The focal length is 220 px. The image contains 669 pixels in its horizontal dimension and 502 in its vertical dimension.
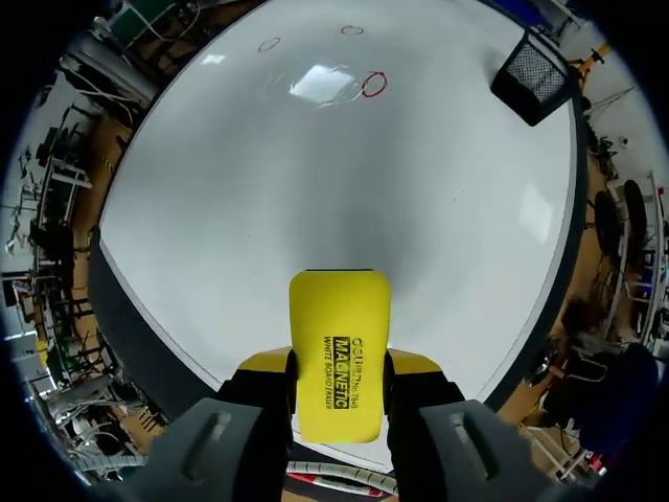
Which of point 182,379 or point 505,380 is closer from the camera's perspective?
point 505,380

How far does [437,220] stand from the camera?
16.5 cm

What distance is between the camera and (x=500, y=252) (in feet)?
0.526

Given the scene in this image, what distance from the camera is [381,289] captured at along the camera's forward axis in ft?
0.335

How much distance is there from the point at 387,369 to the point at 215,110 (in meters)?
0.288

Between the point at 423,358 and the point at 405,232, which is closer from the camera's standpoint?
the point at 423,358

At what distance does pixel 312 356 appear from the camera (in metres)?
0.098

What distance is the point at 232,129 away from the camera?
0.585 ft

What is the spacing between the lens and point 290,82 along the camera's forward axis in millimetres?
174

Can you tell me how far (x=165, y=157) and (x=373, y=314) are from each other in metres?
0.286

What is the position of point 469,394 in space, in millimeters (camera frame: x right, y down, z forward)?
(132, 141, 163)

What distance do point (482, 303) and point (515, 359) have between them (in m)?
0.091

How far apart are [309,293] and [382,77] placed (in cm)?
21.6

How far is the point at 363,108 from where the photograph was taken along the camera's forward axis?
169 mm

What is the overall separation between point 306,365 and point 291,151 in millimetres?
166

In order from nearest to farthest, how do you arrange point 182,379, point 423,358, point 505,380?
point 423,358, point 505,380, point 182,379

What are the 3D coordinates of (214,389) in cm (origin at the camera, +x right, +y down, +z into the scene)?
(-13.8, 14.7, 18.1)

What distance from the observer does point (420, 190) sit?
6.53 inches

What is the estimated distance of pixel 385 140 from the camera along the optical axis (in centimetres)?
16.8

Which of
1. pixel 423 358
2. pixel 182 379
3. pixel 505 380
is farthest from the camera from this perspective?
pixel 182 379

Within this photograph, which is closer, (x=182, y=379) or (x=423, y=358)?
(x=423, y=358)

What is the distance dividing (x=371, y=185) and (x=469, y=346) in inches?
6.57

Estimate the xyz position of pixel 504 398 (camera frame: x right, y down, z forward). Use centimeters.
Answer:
(19.2, 16.7, 16.1)
